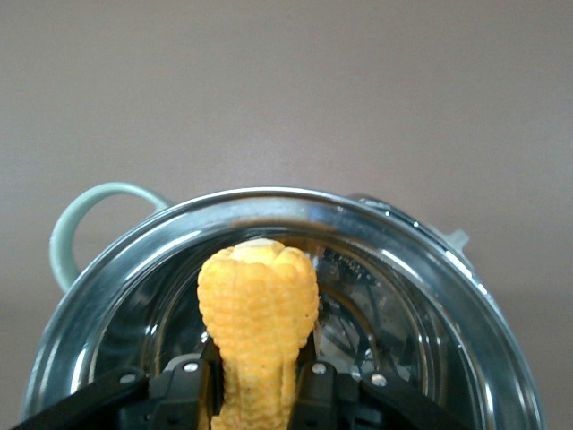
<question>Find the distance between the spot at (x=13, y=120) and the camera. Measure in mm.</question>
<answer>324</answer>
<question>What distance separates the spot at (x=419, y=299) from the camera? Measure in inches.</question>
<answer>7.0</answer>
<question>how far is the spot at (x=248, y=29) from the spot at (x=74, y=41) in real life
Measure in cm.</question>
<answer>16.6</answer>
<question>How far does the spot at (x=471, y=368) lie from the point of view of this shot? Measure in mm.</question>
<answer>158</answer>
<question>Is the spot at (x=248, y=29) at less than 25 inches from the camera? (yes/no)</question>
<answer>Yes</answer>
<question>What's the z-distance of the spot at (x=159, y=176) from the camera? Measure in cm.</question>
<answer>30.8</answer>
